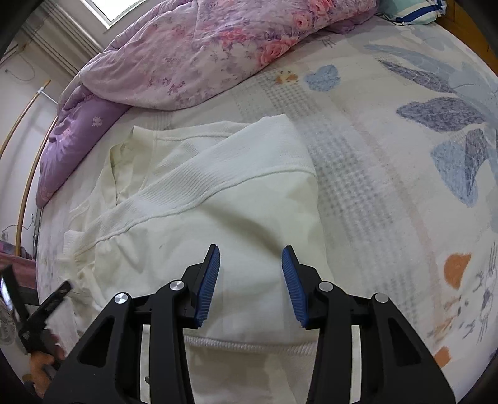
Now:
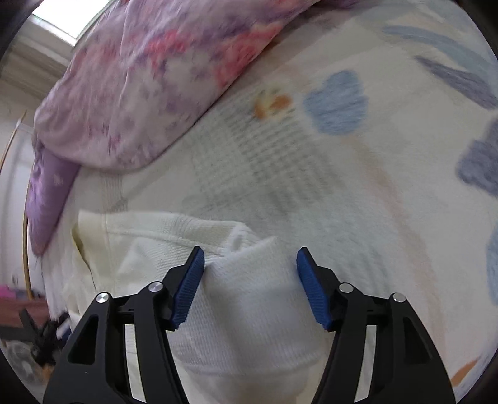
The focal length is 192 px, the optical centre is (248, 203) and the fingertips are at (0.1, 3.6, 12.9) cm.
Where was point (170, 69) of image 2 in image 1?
[234, 48]
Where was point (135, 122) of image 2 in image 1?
[202, 74]
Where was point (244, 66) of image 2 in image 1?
[273, 58]
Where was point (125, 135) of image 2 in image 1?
[189, 82]
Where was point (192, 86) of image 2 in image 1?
[244, 61]
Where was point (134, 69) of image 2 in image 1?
[209, 44]
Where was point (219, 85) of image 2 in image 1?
[258, 64]
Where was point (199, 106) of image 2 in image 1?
[245, 73]
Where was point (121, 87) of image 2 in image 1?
[192, 54]
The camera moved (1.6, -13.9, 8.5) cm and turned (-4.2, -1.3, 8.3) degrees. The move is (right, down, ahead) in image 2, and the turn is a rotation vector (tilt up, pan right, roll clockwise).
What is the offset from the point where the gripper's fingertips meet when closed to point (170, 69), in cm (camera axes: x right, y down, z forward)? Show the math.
Same point in image 1: (234, 48)
Lens distortion: significant, but it mostly cancels in the depth
Without the rotation = (234, 48) rotated by (4.2, 1.3, -8.3) degrees = (213, 27)
Shift in x = 213 - 170 = 43 px
Pixels from centre = 213 - 248 = -35 px
Depth = (focal length × move right - pixels from centre × move ahead) / shift = (192 × 1.6 - (-35) × 8.5) / 43 = (307.2 - (-297.5)) / 43 = 604.7 / 43 = 14.1 cm
Right of the camera ≈ -7.6 cm
Down from the camera ≈ -13.0 cm
From the fingertips = (right, down, depth) - fingertips = (-7.6, -13.0, 14.1) - (0.1, 3.6, 12.9) = (-7.7, -16.6, 1.2) cm
Between the fingers? no
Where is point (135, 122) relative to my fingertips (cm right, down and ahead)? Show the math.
Same point in image 1: (202, 74)
Lens distortion: too large to triangulate
Depth ≈ 17.2 cm
Right of the camera ≈ -12.6 cm
Down from the camera ≈ -8.9 cm
From the fingertips = (right, down, depth) - fingertips = (-12.6, -8.9, 17.2) - (0.1, 3.6, 12.9) = (-12.7, -12.5, 4.3) cm
Between the fingers? no
